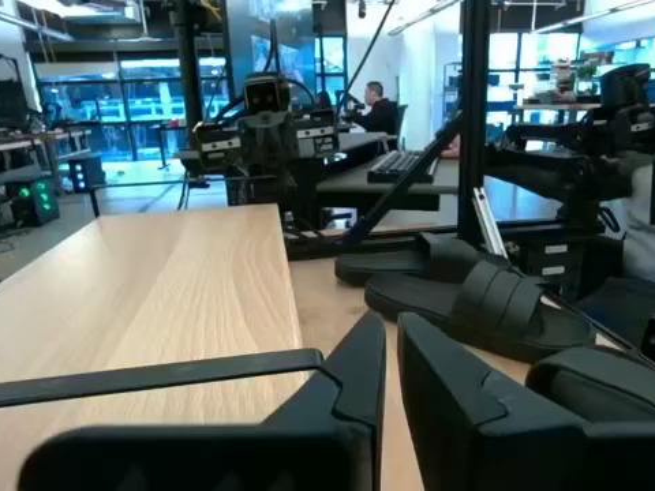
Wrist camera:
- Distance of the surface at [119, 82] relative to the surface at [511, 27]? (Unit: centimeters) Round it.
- I get 432 centimetres.
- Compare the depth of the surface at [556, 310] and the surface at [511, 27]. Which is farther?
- The surface at [511, 27] is deeper.
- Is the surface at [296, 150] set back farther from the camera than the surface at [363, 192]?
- No.
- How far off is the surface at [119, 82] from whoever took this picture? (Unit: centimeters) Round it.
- Its depth is about 496 centimetres.
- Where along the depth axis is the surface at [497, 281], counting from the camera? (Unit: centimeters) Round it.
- Around 48 centimetres.
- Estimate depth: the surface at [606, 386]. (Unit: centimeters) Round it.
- Looks like 29 centimetres.
